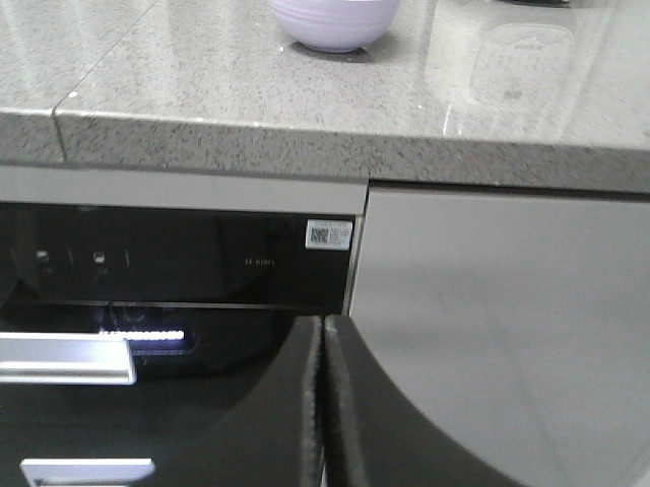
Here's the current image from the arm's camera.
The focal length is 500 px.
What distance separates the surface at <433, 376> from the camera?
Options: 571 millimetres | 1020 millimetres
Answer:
571 millimetres
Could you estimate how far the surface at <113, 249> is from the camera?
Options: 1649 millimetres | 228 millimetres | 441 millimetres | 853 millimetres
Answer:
441 millimetres
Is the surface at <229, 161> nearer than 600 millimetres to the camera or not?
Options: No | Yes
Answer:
Yes
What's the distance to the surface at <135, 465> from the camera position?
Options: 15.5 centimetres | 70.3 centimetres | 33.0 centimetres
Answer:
70.3 centimetres
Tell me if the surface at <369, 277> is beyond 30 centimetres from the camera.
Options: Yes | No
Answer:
Yes
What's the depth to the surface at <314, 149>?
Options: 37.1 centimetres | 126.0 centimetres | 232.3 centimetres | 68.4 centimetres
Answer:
37.1 centimetres
